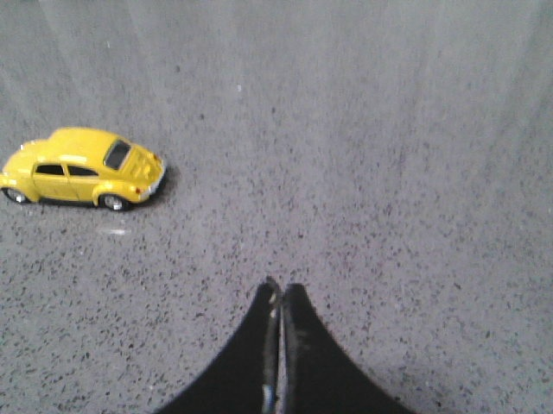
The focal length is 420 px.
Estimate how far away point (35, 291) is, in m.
0.238
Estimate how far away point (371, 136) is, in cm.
32.1
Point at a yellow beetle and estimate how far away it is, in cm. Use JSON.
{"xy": [83, 164], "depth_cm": 26.1}
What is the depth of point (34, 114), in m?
0.367
